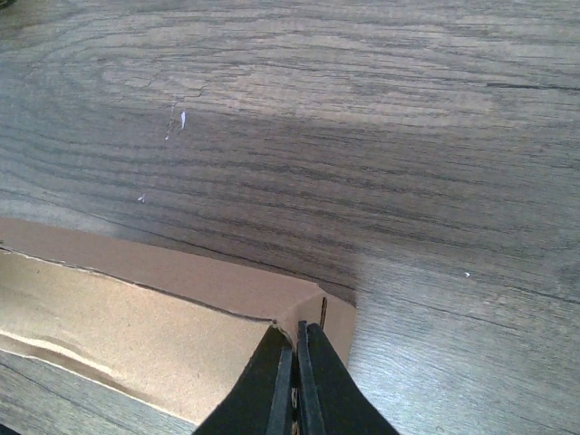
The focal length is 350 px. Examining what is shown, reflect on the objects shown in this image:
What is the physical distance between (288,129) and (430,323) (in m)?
0.139

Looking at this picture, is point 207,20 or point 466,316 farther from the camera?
point 207,20

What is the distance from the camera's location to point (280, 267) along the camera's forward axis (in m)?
0.217

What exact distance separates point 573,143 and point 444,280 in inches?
3.63

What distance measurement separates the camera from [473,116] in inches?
7.42

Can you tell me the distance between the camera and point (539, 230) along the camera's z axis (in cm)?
17.6

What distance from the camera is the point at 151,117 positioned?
0.835 feet

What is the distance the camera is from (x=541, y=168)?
0.581 feet

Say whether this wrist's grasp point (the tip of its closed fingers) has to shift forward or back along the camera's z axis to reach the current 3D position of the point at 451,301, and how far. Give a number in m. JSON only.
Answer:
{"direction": "forward", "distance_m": 0.091}

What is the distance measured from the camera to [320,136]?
0.703 ft

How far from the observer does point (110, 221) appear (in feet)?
0.854

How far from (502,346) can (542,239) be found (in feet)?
0.189

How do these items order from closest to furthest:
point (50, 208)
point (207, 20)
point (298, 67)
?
1. point (298, 67)
2. point (207, 20)
3. point (50, 208)

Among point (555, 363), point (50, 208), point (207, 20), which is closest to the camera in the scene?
point (555, 363)

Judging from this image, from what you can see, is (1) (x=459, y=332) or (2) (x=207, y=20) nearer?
(1) (x=459, y=332)

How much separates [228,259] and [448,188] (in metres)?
0.137

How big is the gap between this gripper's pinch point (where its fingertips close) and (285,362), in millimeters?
21

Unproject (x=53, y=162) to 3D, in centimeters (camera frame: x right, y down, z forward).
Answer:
(-19.0, -4.4, 28.2)

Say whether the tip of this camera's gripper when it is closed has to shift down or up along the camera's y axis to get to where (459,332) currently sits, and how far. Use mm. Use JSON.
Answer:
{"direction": "down", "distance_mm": 26}

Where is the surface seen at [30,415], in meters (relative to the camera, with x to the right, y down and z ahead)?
(-0.201, 0.155, 0.273)

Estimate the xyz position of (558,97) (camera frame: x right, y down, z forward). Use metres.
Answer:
(0.137, -0.061, 0.177)

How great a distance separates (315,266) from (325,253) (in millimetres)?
10

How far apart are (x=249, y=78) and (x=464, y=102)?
13.1 cm

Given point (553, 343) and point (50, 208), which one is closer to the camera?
point (553, 343)

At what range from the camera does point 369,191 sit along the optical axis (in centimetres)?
20.3

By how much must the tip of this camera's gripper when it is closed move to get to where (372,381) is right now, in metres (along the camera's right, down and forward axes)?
(0.046, 0.057, 0.101)

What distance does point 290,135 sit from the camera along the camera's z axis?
0.220 m
